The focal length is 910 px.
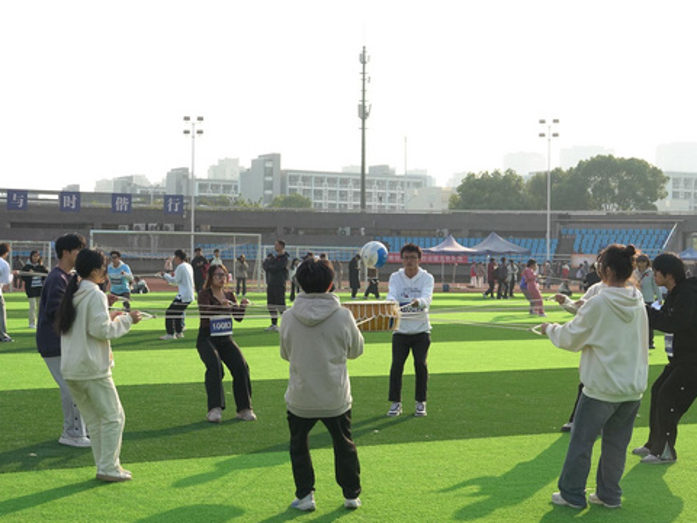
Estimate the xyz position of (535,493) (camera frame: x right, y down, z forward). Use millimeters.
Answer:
(1335, 1658, 6567)

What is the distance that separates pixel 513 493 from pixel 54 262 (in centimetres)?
4200

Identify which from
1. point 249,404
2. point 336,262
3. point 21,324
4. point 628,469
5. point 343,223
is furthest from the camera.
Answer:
point 343,223

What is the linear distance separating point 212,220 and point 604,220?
27.1 m

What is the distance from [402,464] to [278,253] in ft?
41.1

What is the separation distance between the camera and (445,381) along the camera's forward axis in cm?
1222

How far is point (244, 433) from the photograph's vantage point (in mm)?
8507

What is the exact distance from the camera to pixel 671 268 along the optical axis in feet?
24.0

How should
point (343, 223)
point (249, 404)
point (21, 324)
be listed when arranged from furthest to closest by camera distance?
point (343, 223) → point (21, 324) → point (249, 404)

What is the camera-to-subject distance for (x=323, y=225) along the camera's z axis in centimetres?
6330

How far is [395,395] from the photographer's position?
9.53 meters

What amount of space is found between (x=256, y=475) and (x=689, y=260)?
155ft

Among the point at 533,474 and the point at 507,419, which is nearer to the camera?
the point at 533,474

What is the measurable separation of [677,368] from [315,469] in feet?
9.95

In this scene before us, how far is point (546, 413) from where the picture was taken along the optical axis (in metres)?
9.80

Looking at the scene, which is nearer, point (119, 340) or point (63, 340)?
point (63, 340)

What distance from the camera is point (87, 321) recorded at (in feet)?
21.7

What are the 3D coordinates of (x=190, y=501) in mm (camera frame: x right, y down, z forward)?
(-1070, 1632, 6193)

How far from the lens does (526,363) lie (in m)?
14.4

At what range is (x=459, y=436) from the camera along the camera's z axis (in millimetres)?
8484

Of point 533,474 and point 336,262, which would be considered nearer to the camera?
point 533,474

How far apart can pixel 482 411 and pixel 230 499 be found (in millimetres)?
4198

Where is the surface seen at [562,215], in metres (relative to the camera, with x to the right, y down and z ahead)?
(14.99, -3.21, 64.02)
